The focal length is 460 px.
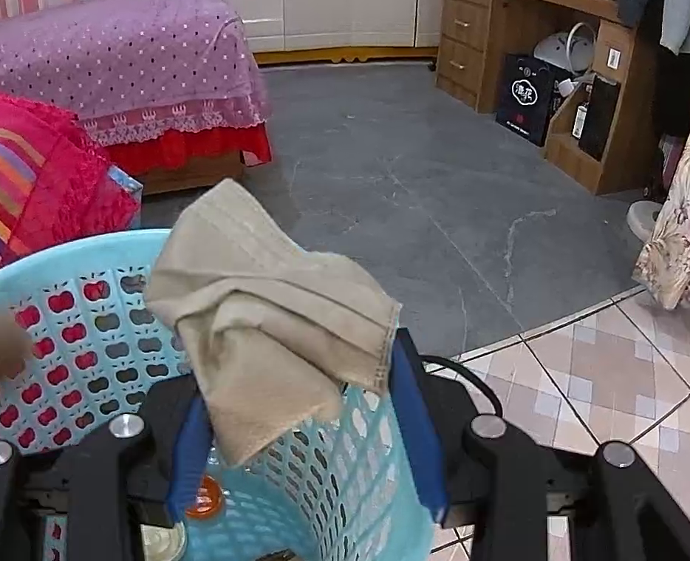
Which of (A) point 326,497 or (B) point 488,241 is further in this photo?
(B) point 488,241

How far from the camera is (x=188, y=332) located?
0.356 feet

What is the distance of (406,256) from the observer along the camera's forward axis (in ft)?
3.45

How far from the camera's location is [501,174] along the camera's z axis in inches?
54.59

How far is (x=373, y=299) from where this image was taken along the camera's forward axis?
0.12 metres

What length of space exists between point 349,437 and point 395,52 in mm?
2596

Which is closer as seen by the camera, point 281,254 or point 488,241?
point 281,254

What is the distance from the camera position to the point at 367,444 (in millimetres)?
207

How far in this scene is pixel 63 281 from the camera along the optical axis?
22.1cm

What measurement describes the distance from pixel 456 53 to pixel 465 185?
3.018 feet

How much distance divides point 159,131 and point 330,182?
52.0 cm

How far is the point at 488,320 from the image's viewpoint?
899 mm

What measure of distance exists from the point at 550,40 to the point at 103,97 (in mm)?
1670

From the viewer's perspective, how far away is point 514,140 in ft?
5.26

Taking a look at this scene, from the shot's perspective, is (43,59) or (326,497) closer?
(326,497)

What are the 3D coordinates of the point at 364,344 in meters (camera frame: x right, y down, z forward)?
(0.005, 0.016, 0.113)

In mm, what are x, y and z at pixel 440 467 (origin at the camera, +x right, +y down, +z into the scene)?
(17, 33, 75)

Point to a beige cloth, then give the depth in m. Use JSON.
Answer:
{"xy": [275, 306], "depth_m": 0.111}
